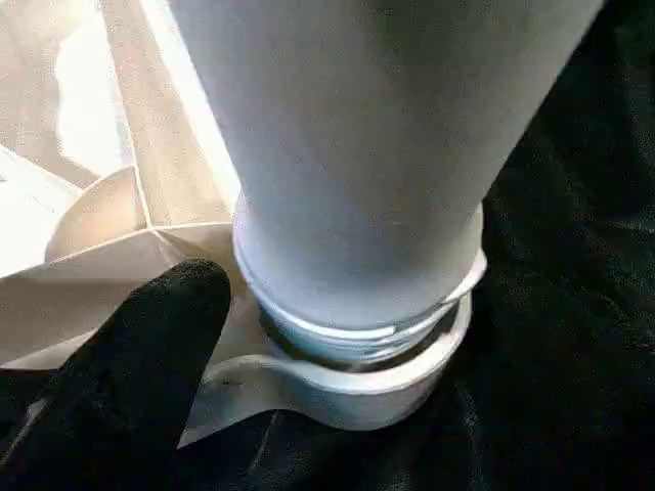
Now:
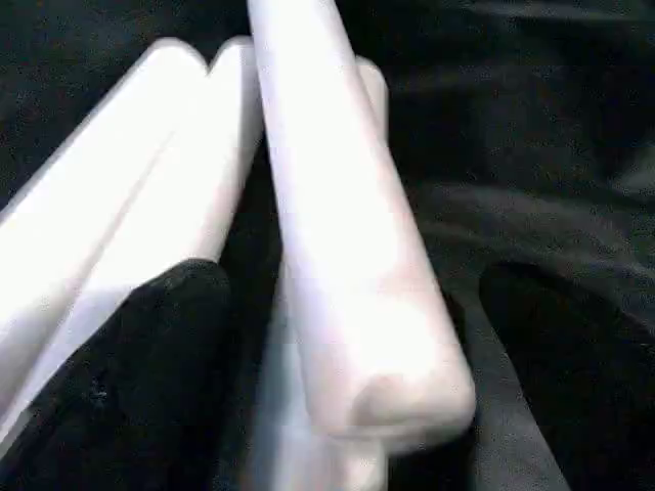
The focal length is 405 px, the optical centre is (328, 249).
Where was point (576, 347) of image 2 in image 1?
on the gripper
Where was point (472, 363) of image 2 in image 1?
out of view
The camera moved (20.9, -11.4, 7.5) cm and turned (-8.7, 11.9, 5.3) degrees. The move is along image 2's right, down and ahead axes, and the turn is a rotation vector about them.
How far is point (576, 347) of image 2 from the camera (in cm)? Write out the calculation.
Same point in image 1: it moves with the camera, so can't triangulate
Estimated depth ≈ 7.0 cm
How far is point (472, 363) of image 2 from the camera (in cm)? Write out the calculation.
Same point in image 1: out of view, so can't triangulate
Estimated depth ≈ 11.4 cm
